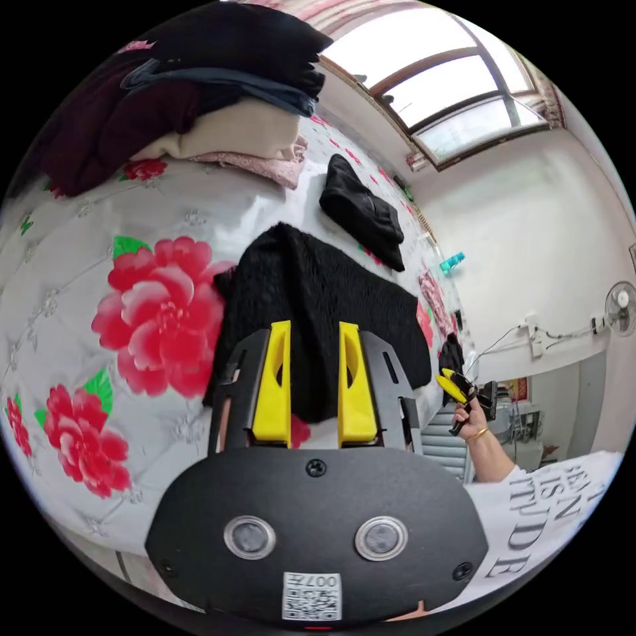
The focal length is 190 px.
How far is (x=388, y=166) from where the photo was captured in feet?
5.889

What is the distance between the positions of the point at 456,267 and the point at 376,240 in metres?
1.860

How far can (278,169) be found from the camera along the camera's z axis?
382mm

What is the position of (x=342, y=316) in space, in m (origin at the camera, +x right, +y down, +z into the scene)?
(0.042, -0.012, 0.381)

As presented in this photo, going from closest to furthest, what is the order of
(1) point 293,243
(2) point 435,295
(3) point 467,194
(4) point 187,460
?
(4) point 187,460 → (1) point 293,243 → (2) point 435,295 → (3) point 467,194

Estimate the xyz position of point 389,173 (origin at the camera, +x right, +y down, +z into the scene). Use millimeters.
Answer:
(875, -1923, 1851)

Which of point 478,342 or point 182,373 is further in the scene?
point 478,342

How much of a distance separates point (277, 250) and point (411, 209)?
2252 mm

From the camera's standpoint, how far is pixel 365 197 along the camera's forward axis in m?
0.638

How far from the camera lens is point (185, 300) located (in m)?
0.232

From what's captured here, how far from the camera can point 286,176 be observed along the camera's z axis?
1.302 ft

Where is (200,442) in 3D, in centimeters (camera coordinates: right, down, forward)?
(-17.0, 16.8, 19.4)

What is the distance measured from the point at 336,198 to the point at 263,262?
34.6 cm

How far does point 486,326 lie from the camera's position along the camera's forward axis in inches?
60.93

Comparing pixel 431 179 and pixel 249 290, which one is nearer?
pixel 249 290

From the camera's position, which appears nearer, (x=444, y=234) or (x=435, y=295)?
(x=435, y=295)

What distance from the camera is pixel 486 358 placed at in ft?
4.982

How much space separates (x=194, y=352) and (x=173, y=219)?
0.238 meters

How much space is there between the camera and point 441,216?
73.69 inches

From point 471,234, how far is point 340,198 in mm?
2145

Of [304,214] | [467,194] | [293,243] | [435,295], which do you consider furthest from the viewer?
[467,194]

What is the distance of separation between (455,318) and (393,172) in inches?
79.08

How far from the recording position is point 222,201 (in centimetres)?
30.9
